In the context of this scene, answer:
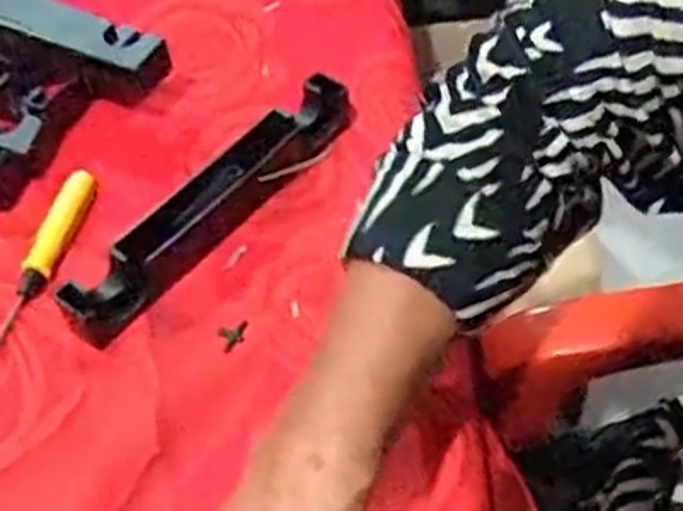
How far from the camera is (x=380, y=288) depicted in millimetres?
329

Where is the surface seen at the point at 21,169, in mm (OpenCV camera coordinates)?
(-176, -47, 534)

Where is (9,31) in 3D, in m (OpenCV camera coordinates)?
(-0.195, -0.132, 0.572)

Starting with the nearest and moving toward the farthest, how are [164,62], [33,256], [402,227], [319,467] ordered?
[319,467], [402,227], [33,256], [164,62]

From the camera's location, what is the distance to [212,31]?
0.626 m

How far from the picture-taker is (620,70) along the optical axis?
331mm

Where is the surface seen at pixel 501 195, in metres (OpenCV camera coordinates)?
(0.057, -0.022, 0.341)

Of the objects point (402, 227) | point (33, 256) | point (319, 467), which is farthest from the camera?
point (33, 256)

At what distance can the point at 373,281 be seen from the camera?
33.1 cm

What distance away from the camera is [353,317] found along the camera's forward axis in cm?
32.8

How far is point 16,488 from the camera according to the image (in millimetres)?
418

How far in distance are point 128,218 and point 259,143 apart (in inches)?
3.38

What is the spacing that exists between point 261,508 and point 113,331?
0.215m

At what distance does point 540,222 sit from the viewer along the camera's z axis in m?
0.353

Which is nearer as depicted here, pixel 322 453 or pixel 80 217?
pixel 322 453

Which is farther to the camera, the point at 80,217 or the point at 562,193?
the point at 80,217

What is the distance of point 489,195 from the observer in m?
0.339

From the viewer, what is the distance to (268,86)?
23.36 inches

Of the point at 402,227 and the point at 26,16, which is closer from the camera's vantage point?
the point at 402,227

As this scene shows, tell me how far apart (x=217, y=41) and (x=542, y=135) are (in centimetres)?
32.5

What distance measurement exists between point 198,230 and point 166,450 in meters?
0.125

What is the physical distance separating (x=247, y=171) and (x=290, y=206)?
3.3 centimetres

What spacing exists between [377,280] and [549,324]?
174 millimetres
